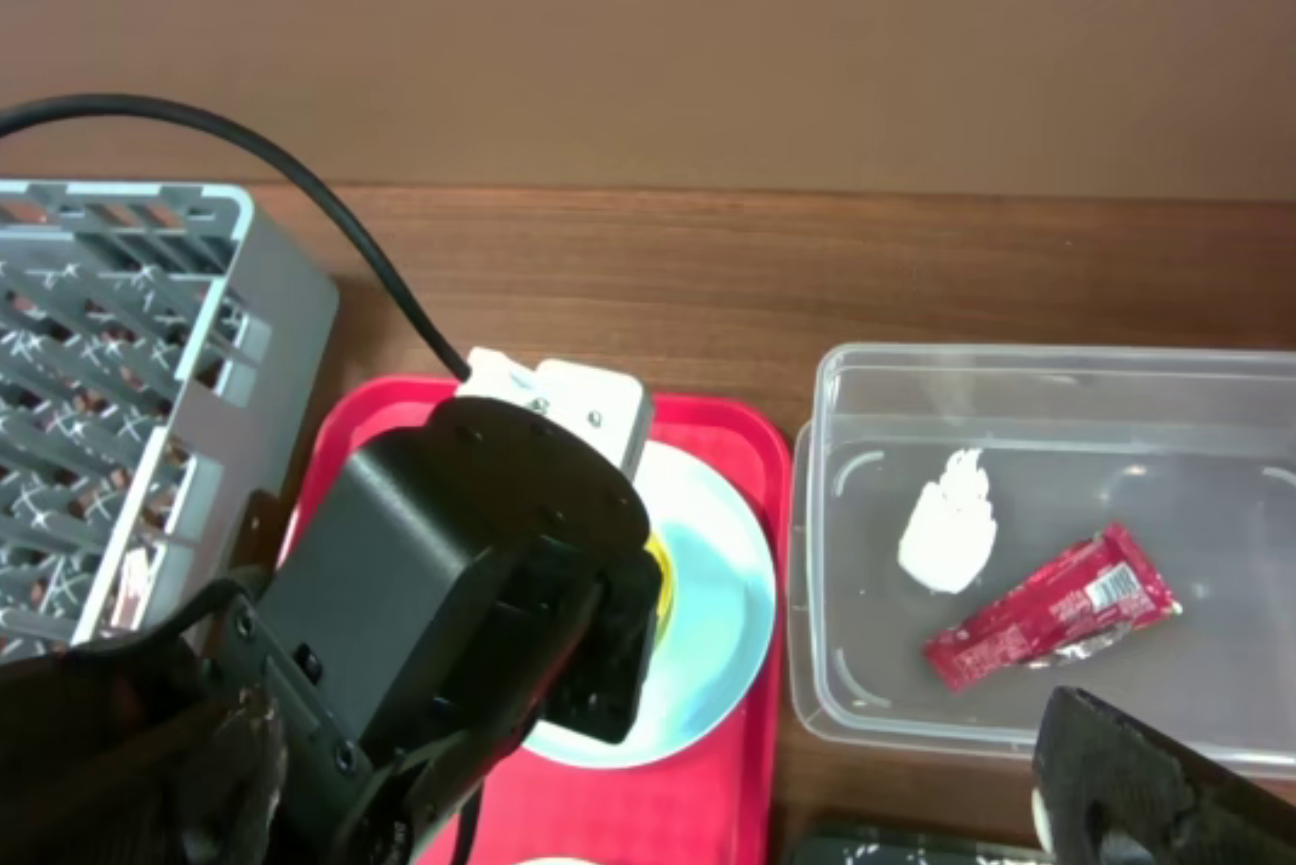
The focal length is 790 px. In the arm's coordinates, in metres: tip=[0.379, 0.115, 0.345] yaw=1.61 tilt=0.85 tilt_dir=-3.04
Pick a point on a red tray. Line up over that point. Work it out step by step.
Red tray: at (669, 815)
Where the gripper would land: (705, 773)
Gap right in the image ≈ -0.019 m
Gap up in the image ≈ -0.021 m
Image right, in the arm's axes = (cos(yaw), sin(yaw)) = (cos(1.61), sin(1.61)) = (-0.039, 0.999)
Image up, in the arm's axes = (-sin(yaw), cos(yaw)) = (-0.999, -0.039)
Move = gap right × image right + gap up × image up = -0.019 × (-0.039, 0.999) + (-0.021) × (-0.999, -0.039) = (0.022, -0.018) m
Target = tip + move = (0.379, 0.115) + (0.022, -0.018) = (0.401, 0.097) m
Length of the move = √(0.022² + (-0.018)²) = 0.028 m
Lined up before moving (within 0.02 m)? 0.028 ≥ 0.02, so no
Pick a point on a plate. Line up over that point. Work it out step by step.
Plate: at (710, 650)
Where the gripper would land: (705, 773)
Gap right in the image ≈ 0.004 m
Gap up in the image ≈ 0.062 m
Image right, in the arm's axes = (cos(yaw), sin(yaw)) = (cos(1.61), sin(1.61)) = (-0.039, 0.999)
Image up, in the arm's axes = (-sin(yaw), cos(yaw)) = (-0.999, -0.039)
Move = gap right × image right + gap up × image up = 0.004 × (-0.039, 0.999) + 0.062 × (-0.999, -0.039) = (-0.062, 0.002) m
Target = tip + move = (0.379, 0.115) + (-0.062, 0.002) = (0.317, 0.117) m
Length of the move = √((-0.062)² + 0.002²) = 0.062 m
Lined up before moving (within 0.02 m)? 0.062 ≥ 0.02, so no
